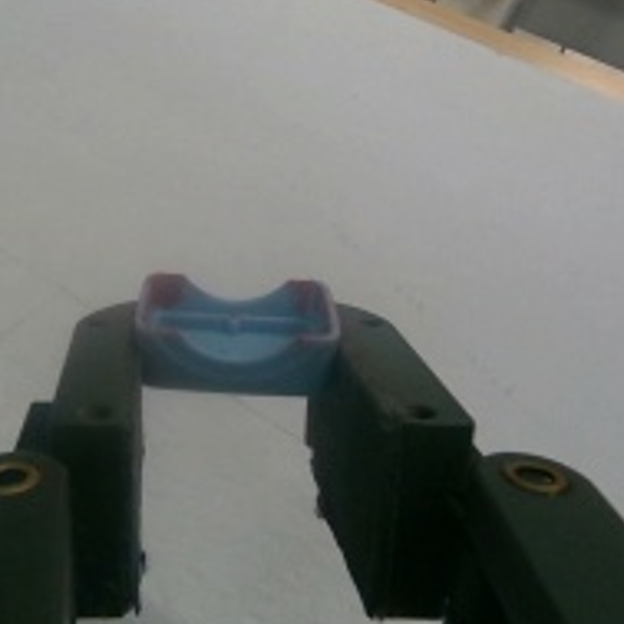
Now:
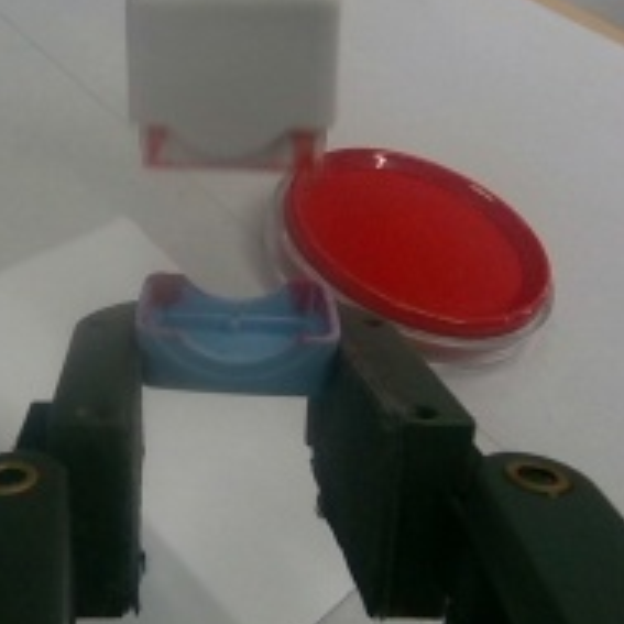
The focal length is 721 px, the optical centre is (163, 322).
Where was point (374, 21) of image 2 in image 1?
out of view
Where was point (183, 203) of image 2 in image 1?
out of view
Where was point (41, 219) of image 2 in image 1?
out of view
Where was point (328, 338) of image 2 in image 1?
on the gripper
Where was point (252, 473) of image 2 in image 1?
out of view
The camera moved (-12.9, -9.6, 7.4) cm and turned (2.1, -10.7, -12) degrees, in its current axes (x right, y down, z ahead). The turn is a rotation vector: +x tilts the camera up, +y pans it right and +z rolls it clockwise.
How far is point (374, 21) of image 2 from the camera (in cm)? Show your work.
In image 1: out of view, so can't triangulate
Depth ≈ 33.3 cm
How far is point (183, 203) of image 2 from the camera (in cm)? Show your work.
In image 1: out of view, so can't triangulate
Depth ≈ 21.0 cm
